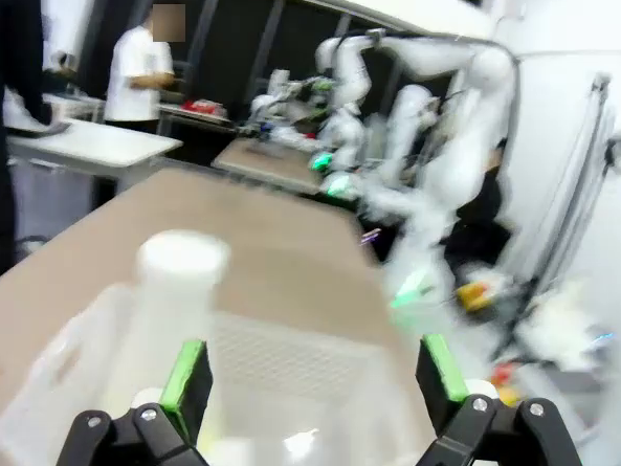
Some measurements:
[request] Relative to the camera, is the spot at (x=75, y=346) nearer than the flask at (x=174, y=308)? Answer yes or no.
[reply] No
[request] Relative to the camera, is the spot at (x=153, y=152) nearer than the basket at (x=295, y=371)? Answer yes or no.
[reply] No
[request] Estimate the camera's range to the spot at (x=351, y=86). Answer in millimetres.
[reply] Roughly 955 mm from the viewpoint.
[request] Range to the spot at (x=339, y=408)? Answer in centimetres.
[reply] It's 38.2 cm away.
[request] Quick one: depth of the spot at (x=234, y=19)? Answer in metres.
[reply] The camera is 4.541 m from the spot at (x=234, y=19).
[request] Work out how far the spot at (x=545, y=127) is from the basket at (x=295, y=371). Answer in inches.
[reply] roughly 145.6 in
